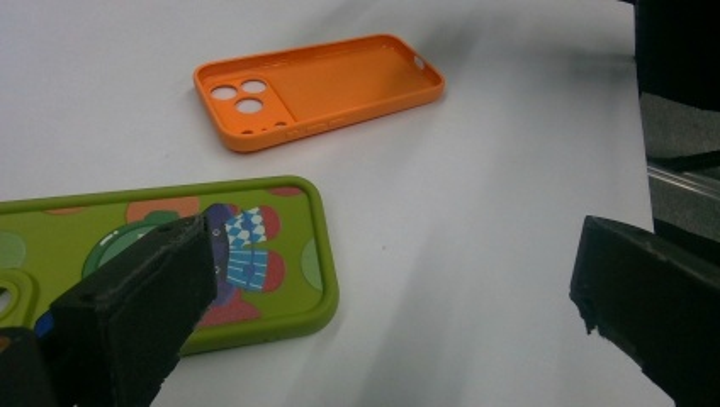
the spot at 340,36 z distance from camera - 0.291m
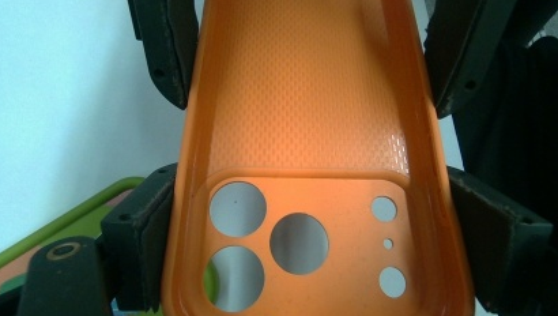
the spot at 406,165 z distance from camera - 0.083m
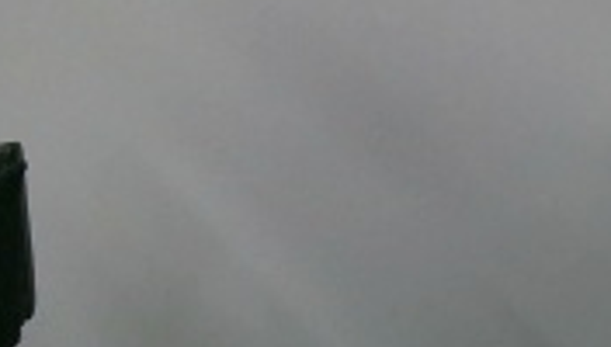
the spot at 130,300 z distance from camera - 0.137m
